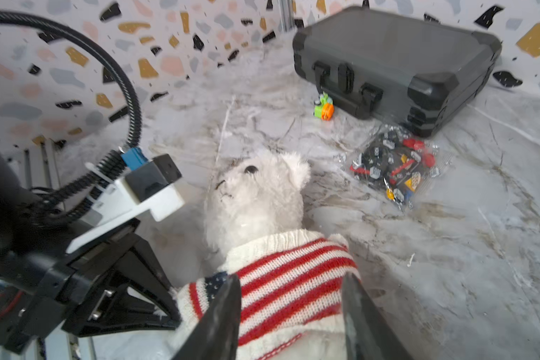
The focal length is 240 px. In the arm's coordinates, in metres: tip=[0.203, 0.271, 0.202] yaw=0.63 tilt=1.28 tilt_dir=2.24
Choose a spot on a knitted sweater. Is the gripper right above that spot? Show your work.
Knitted sweater: pixel (290, 268)
Where the gripper would land: (309, 340)
Gap right in the picture ≈ -0.011 m
Gap up in the picture ≈ 0.043 m
Picture right, in the arm's axes = (cos(yaw), sin(yaw)) = (cos(0.63), sin(0.63)) = (0.808, 0.589)
Picture up, in the arm's axes = (-sin(yaw), cos(yaw)) = (-0.589, 0.808)
Move = gap right · picture right + gap up · picture up = -0.011 · (0.808, 0.589) + 0.043 · (-0.589, 0.808) = (-0.034, 0.028) m
New position = tip + move = (0.203, 0.271) + (-0.034, 0.028) = (0.169, 0.299) m
Length of the move = √((-0.034)² + 0.028²) = 0.044 m
Lined up (within 0.02 m)? 0.044 ≥ 0.02, so no
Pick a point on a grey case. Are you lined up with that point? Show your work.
Grey case: pixel (400, 70)
Where the gripper would land: (309, 340)
Gap right in the picture ≈ 0.163 m
Gap up in the picture ≈ 0.305 m
Picture right, in the arm's axes = (cos(yaw), sin(yaw)) = (cos(0.63), sin(0.63)) = (0.808, 0.589)
Picture up, in the arm's axes = (-sin(yaw), cos(yaw)) = (-0.589, 0.808)
Move = gap right · picture right + gap up · picture up = 0.163 · (0.808, 0.589) + 0.305 · (-0.589, 0.808) = (-0.048, 0.342) m
New position = tip + move = (0.203, 0.271) + (-0.048, 0.342) = (0.155, 0.613) m
Length of the move = √((-0.048)² + 0.342²) = 0.345 m
Lined up (within 0.02 m)? 0.345 ≥ 0.02, so no
